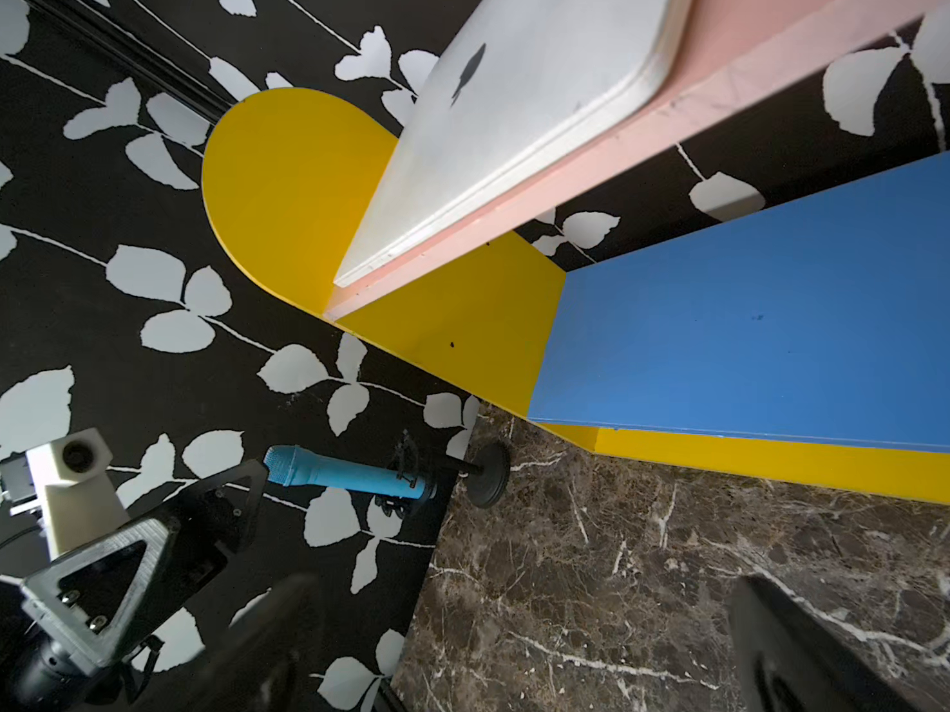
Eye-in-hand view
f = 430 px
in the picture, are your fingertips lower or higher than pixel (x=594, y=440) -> lower
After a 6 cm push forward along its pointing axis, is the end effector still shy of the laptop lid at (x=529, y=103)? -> yep
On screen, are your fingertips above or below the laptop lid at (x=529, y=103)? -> below
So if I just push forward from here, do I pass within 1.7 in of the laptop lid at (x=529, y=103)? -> nope
